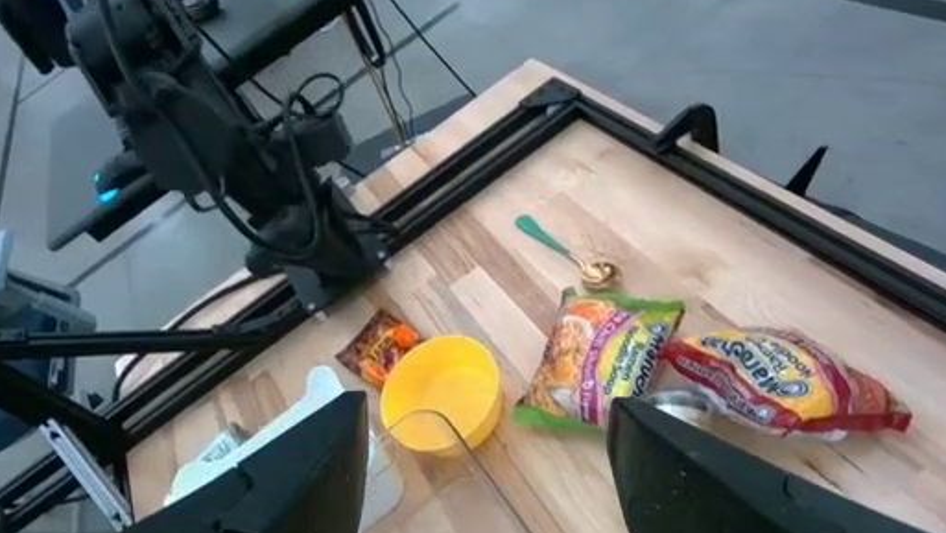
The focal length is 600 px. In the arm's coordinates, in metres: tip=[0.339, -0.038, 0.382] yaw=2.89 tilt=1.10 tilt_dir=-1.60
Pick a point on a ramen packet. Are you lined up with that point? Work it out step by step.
Ramen packet: at (613, 327)
Where the gripper would land, going straight down: below the picture
Offset right in the picture ~ 0.008 m
Offset up in the picture ~ 0.276 m
Picture right, in the arm's axes = (cos(yaw), sin(yaw)) = (cos(2.89), sin(2.89)) = (-0.969, 0.249)
Picture up, in the arm's axes = (-sin(yaw), cos(yaw)) = (-0.249, -0.969)
Move = offset right * picture right + offset up * picture up = 0.008 * (-0.969, 0.249) + 0.276 * (-0.249, -0.969) = (-0.076, -0.265) m
Goal = tip + move = (0.339, -0.038) + (-0.076, -0.265) = (0.263, -0.303) m
Distance to move = sqrt((-0.076)**2 + (-0.265)**2) = 0.276 m
Lined up (within 0.02 m)? 0.276 >= 0.02, so no
